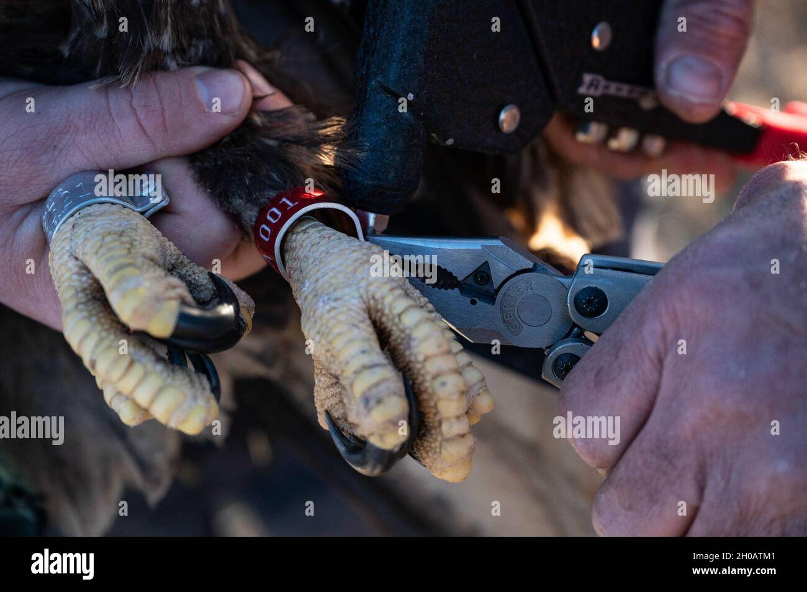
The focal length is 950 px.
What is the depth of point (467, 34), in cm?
23.2
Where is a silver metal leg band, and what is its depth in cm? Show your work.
Location: (102, 193)
Edge pixels: (45, 206), (161, 185)
Span in pixels = √((161 − 45)² + (206 − 185)²) = 118 px
Real span ≈ 2.8 cm
Depth = focal length × real span / span in pixels = 950 × 2.8 / 118 = 22.5 cm
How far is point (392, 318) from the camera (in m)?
0.209
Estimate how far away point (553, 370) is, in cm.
22.8
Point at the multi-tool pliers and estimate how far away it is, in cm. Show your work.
Location: (519, 295)
Edge pixels: (367, 239), (616, 314)
Span in pixels = √((616 − 367)² + (314 − 239)²) = 260 px
Real span ≈ 6.3 cm
Depth = focal length × real span / span in pixels = 950 × 6.3 / 260 = 23.0 cm
